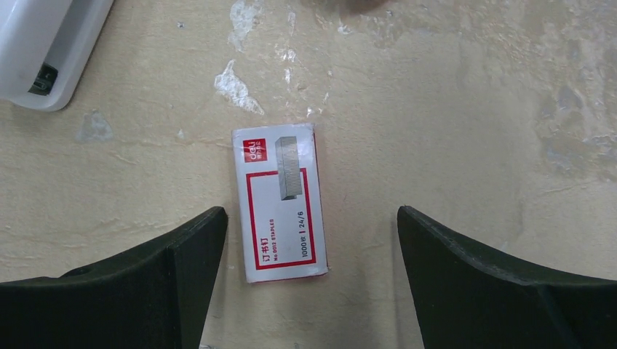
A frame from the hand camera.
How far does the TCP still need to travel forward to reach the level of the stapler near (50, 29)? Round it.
4 cm
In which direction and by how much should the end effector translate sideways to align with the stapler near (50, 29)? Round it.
left 10 cm
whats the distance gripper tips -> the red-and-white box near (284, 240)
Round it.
2 cm
